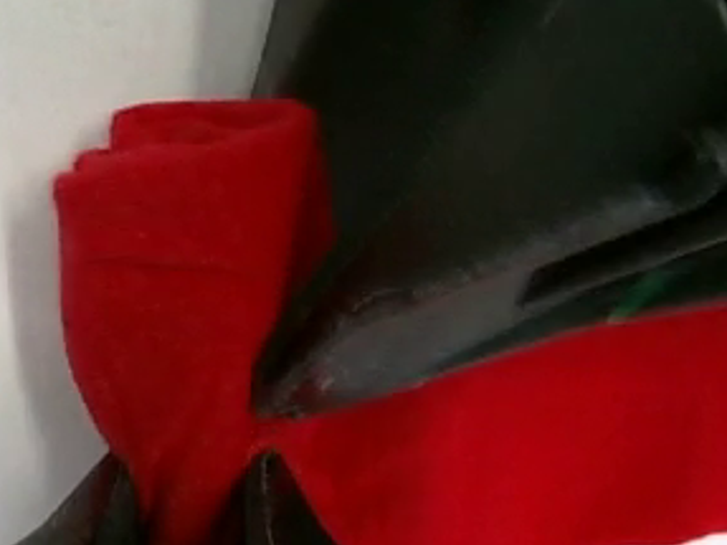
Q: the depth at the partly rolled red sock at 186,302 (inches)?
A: 4.8 in
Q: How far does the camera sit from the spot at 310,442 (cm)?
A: 15.7 cm
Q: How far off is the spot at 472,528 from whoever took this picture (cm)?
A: 17.6 cm
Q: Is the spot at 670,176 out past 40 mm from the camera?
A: Yes
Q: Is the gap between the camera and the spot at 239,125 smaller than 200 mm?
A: Yes
